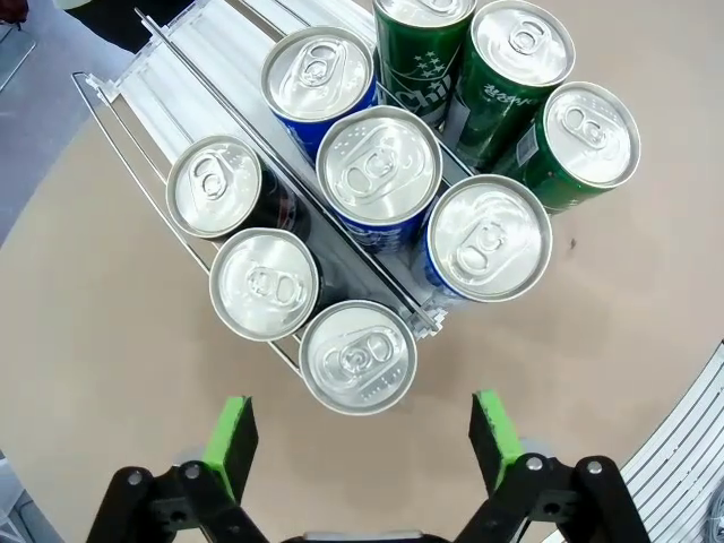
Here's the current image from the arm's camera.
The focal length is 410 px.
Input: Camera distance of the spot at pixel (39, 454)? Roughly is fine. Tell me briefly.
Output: Roughly 0.32 m.
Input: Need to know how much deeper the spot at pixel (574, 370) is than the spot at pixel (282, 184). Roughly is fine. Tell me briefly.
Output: It's 0.06 m deeper.
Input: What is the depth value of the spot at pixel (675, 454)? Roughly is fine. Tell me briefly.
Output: Roughly 0.28 m.
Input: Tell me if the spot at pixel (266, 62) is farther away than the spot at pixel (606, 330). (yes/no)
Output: No.
